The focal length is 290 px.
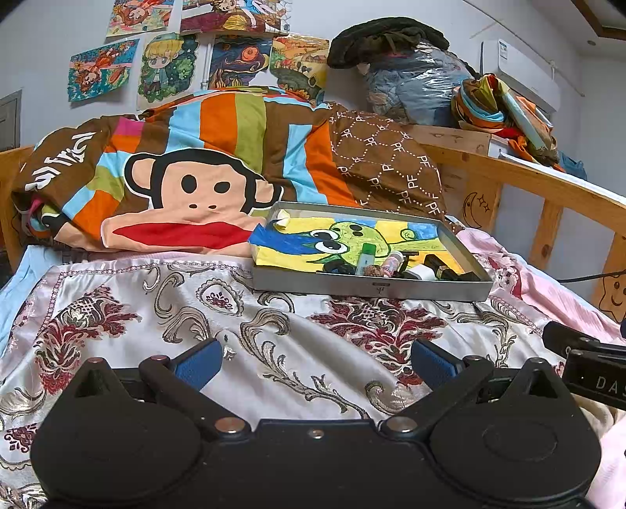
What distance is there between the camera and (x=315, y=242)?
520 millimetres

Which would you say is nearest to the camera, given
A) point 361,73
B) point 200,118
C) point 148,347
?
point 148,347

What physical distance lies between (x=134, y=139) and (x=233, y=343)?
524 mm

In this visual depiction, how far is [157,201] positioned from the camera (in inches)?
18.35

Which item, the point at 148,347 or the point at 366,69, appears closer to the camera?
the point at 148,347

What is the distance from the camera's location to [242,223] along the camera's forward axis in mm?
504

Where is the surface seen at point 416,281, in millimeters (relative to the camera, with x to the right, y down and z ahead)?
(136, 16, 380)

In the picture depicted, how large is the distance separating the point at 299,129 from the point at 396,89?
52.5 cm

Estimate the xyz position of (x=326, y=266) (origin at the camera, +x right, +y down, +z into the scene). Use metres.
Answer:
(0.015, -0.005, 0.431)

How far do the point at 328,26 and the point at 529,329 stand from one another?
4.687ft

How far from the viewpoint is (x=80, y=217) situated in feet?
1.187

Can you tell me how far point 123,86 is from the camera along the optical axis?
88.0 cm

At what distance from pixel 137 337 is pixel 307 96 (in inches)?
49.10

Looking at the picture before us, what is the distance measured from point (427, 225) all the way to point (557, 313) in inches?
13.26

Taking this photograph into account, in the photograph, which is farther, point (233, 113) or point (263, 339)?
point (233, 113)

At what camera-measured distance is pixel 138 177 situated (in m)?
0.475

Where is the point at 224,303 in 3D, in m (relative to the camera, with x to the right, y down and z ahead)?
(-0.117, 0.043, 0.359)

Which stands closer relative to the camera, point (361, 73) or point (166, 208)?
point (166, 208)

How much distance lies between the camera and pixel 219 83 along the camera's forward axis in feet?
3.369

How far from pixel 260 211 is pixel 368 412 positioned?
1.472 feet

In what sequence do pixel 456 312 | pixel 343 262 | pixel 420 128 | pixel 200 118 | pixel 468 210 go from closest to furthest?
1. pixel 456 312
2. pixel 343 262
3. pixel 200 118
4. pixel 468 210
5. pixel 420 128

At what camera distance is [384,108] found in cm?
99.2

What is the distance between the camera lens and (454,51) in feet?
3.923
